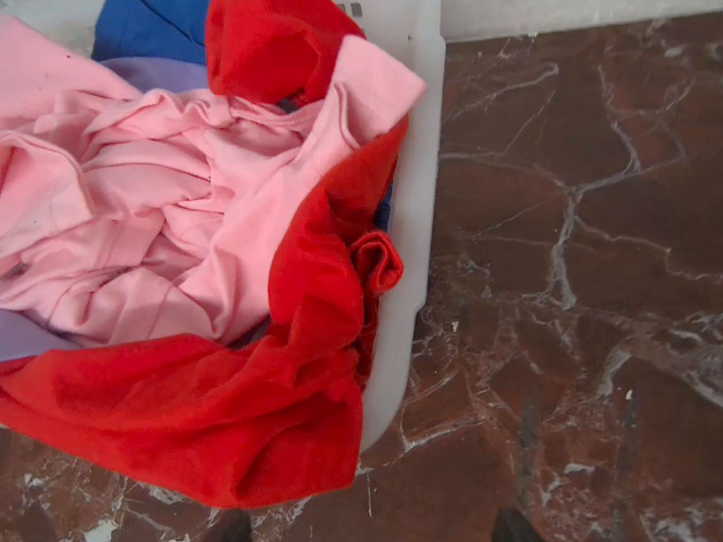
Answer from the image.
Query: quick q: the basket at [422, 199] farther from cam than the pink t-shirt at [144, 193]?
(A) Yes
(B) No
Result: B
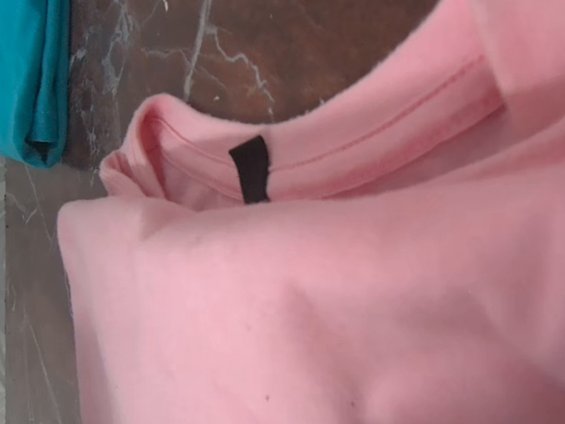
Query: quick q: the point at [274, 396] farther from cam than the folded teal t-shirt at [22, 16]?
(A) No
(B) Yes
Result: A
